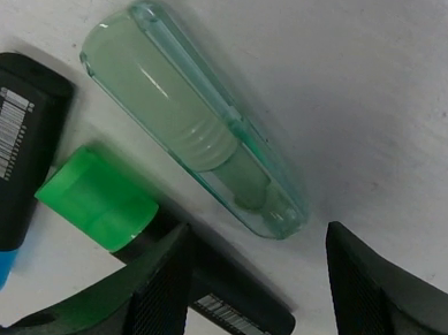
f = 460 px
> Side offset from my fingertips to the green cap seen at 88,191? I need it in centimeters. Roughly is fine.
5cm left
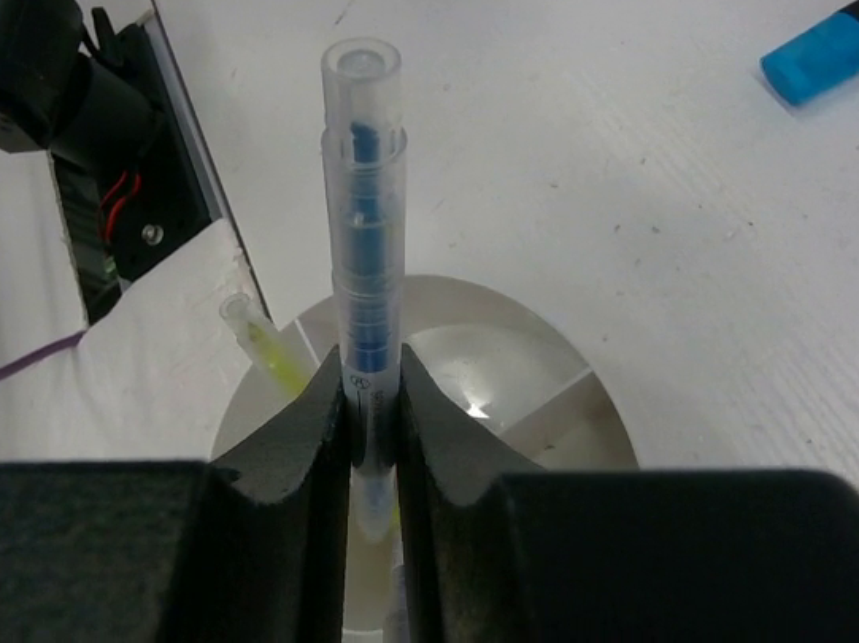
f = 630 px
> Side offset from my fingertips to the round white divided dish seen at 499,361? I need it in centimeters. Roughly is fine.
5cm right
